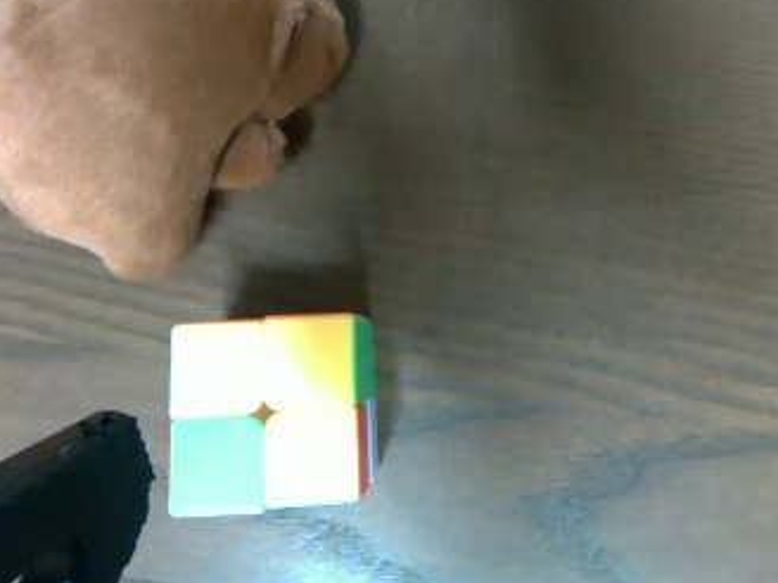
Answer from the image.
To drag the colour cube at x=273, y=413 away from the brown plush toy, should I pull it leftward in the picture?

no

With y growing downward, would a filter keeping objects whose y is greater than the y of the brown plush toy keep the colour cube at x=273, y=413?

yes

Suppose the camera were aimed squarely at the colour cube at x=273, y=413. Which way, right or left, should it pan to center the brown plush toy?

left

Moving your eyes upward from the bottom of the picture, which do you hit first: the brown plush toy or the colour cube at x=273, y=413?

the colour cube

